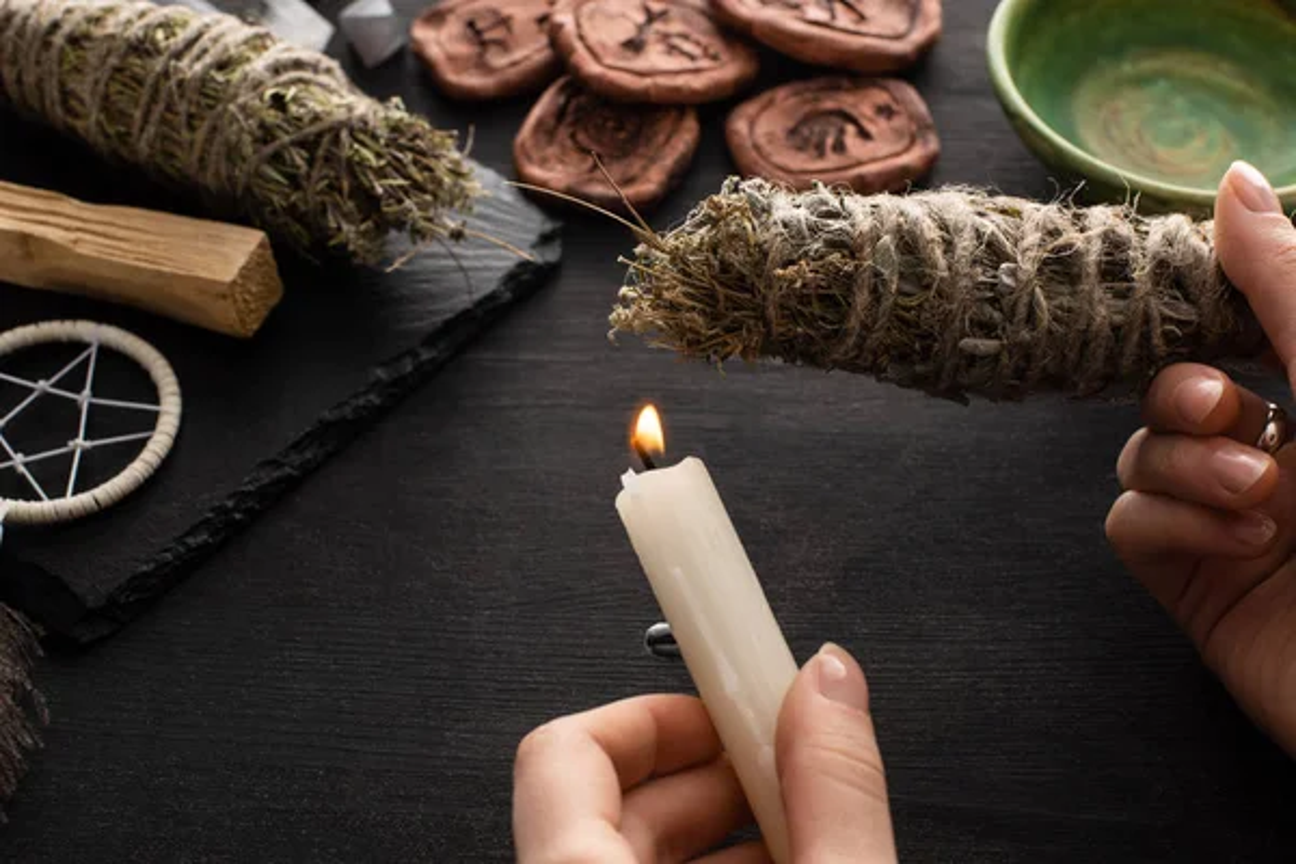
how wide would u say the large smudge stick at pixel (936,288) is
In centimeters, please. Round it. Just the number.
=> 5
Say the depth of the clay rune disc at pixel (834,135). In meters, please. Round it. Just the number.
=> 0.64
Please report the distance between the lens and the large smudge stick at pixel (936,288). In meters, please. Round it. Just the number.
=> 0.47
